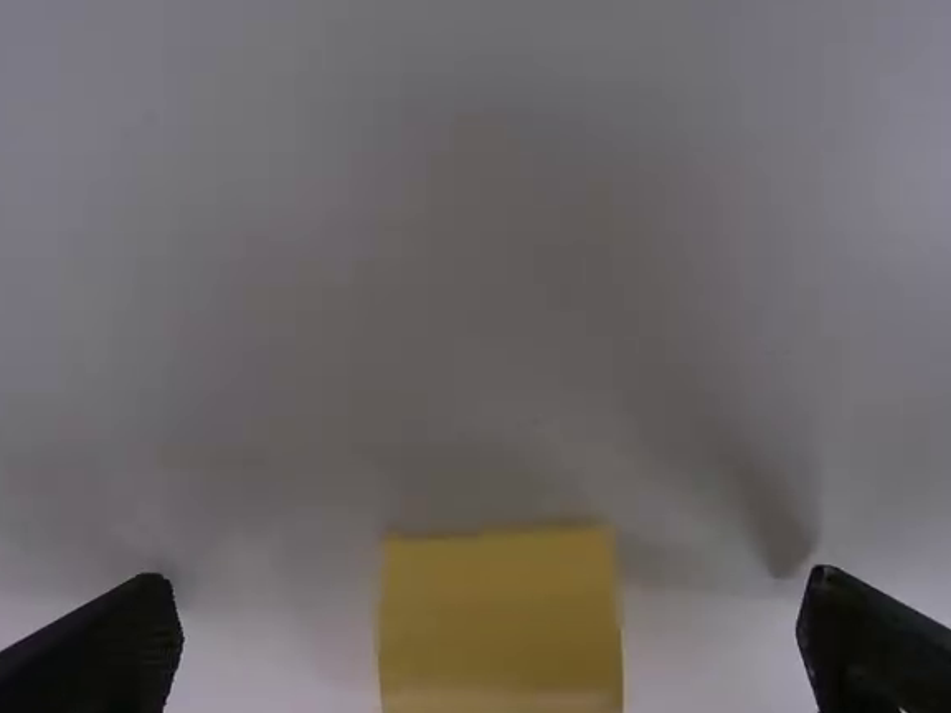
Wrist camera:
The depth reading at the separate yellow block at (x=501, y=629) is 8.9 centimetres.
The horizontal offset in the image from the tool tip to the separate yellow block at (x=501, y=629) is 0.2 centimetres right.
